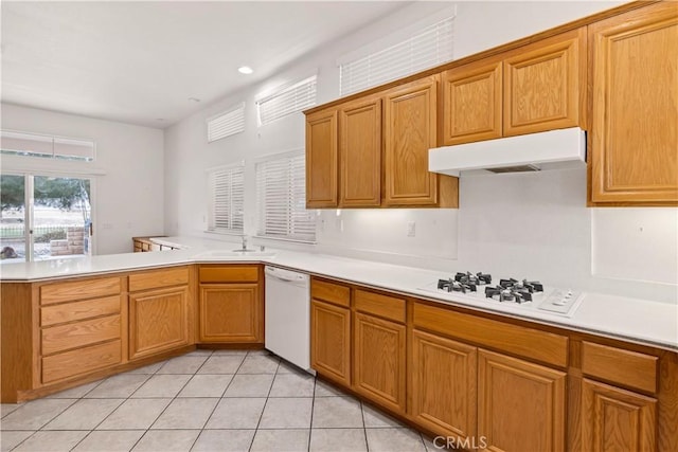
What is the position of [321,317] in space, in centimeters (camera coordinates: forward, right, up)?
(264, -14, -73)

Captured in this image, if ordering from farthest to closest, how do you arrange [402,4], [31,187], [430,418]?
1. [31,187]
2. [402,4]
3. [430,418]

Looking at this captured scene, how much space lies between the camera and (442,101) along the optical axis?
7.19ft

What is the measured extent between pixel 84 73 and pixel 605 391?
5.61m

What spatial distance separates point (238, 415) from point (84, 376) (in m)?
1.41

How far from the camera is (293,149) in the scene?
12.5 feet

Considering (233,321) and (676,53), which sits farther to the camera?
(233,321)

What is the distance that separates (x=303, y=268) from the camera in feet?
9.12

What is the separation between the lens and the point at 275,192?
13.8 feet

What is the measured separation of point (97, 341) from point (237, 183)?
2764 millimetres

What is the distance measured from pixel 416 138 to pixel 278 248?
7.97 feet

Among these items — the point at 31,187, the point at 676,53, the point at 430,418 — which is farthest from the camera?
the point at 31,187

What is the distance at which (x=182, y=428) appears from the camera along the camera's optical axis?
2131mm

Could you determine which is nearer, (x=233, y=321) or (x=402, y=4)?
(x=402, y=4)

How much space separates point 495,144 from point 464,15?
4.02 ft

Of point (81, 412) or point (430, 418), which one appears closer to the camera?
point (430, 418)

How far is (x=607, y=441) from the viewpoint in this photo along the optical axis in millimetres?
1360

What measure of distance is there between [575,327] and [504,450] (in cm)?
75

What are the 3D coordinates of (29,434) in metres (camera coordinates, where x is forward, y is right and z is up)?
(2.07, -1.94, -1.30)

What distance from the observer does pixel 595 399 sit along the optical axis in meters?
1.38

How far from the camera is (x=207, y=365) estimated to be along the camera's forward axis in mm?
3031

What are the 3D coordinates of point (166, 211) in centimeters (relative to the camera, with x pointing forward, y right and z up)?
(673, -349, 30)

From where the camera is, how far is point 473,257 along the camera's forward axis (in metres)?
2.37
